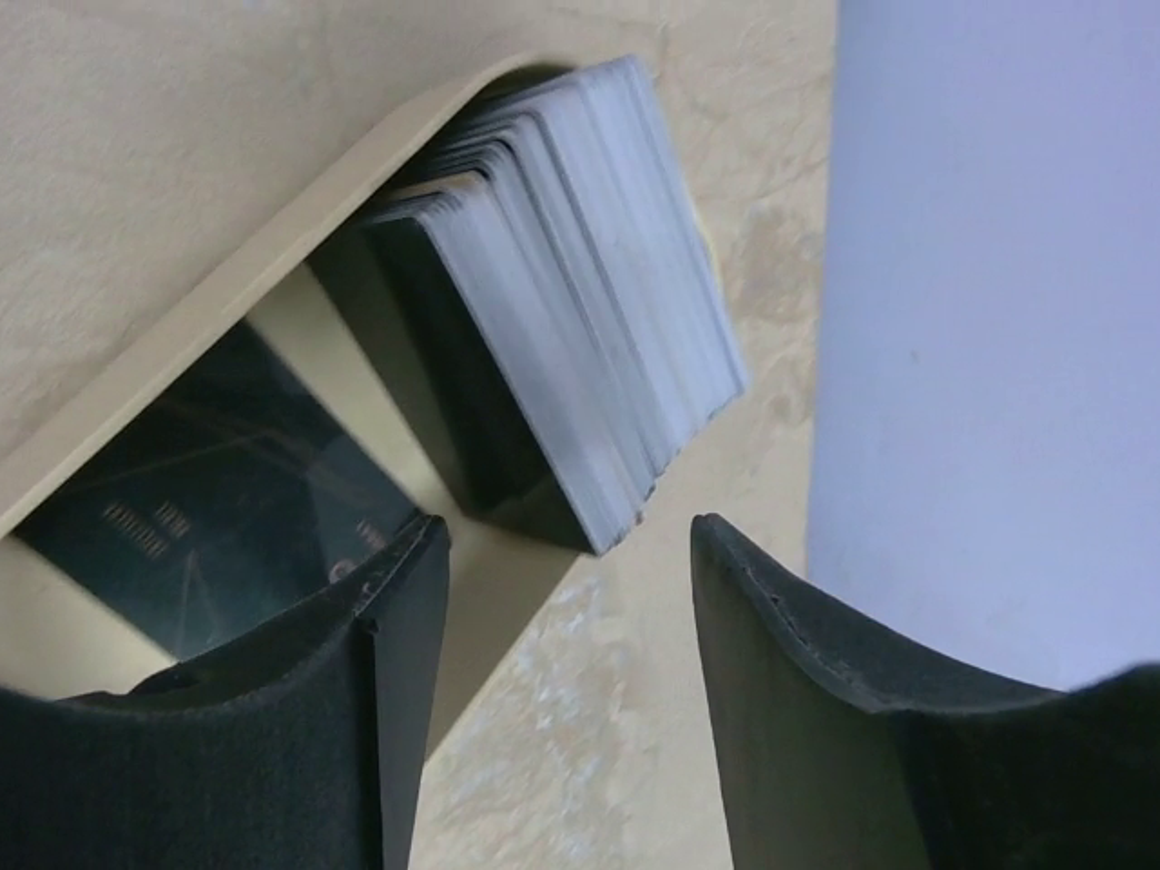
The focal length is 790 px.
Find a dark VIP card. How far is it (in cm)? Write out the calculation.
Position in the image: (232, 502)
Edge pixels: (119, 611), (330, 416)
Apparent size = √((330 − 119)² + (611 − 416)²) = 287 px
True size ≈ 6.2 cm
Depth = focal length × true size / apparent size = 790 × 6.2 / 287 = 17.1 cm
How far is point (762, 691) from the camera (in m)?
0.092
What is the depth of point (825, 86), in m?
0.300
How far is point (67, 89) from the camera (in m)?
0.150
